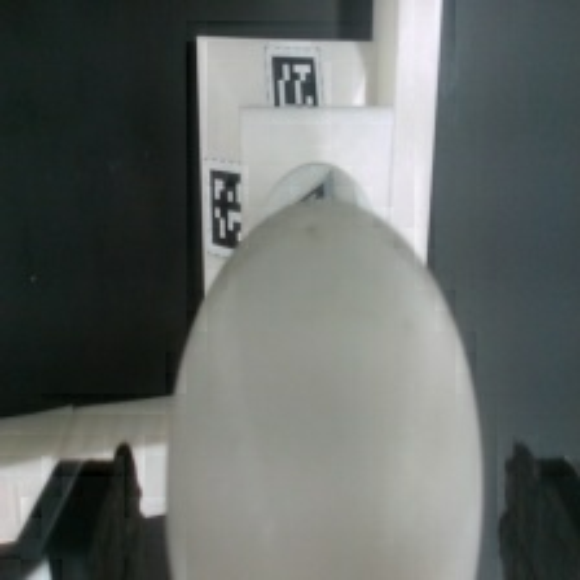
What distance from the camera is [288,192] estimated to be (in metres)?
0.14

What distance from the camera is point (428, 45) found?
184 mm

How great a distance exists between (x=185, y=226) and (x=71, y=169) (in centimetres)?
5.2

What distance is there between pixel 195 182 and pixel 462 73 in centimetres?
14.4

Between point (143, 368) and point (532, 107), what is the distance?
225 mm

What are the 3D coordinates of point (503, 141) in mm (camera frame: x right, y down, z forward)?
(117, -45, 229)

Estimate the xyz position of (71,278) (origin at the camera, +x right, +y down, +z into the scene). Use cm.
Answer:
(-10.5, -0.2, 19.4)

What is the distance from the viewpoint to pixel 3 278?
0.617ft

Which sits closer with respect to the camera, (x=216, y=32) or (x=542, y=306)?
(x=216, y=32)

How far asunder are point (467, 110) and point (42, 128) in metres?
0.21

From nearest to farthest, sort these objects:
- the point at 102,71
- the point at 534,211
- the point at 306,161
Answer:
the point at 306,161
the point at 102,71
the point at 534,211

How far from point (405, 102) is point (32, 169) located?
169 millimetres

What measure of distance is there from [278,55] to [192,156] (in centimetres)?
4.9

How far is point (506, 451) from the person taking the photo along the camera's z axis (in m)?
0.26

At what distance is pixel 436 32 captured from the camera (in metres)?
0.18

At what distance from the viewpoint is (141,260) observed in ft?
0.65

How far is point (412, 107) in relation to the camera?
7.37 inches

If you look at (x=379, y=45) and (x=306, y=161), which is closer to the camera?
(x=306, y=161)

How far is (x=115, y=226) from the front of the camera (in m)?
0.19

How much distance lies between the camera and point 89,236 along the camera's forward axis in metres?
0.19

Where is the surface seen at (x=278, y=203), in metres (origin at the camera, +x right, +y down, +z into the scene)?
(-0.005, -0.016, 0.141)

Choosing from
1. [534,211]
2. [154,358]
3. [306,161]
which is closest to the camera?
[306,161]

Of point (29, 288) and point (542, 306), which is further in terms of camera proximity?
point (542, 306)
